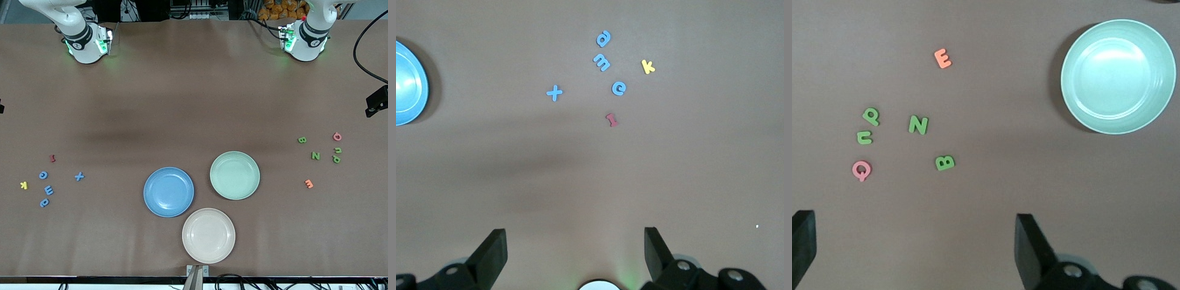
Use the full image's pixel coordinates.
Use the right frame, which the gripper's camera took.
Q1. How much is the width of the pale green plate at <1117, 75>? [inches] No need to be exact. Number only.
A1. 8

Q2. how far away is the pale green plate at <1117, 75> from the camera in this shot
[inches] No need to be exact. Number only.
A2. 24

